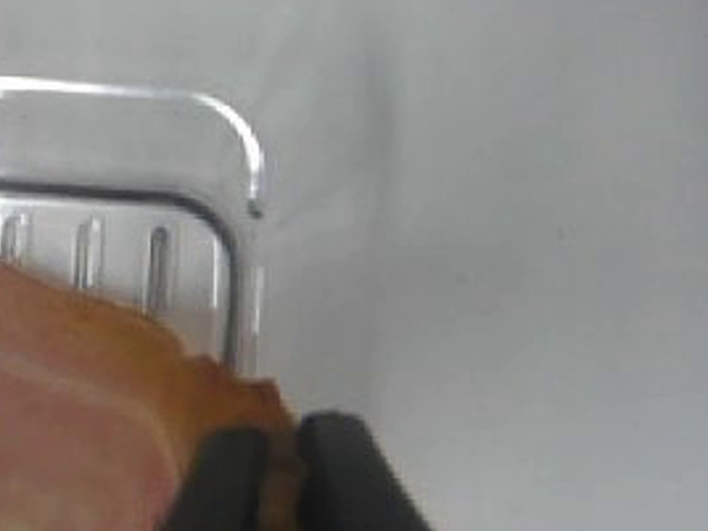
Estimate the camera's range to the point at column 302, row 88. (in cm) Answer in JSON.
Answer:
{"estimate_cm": 19.2}
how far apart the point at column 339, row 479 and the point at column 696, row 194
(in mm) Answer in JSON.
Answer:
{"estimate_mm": 106}
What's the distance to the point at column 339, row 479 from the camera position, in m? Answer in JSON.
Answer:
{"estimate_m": 0.105}
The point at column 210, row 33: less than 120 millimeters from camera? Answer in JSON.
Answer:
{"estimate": false}
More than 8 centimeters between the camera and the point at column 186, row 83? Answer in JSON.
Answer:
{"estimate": true}
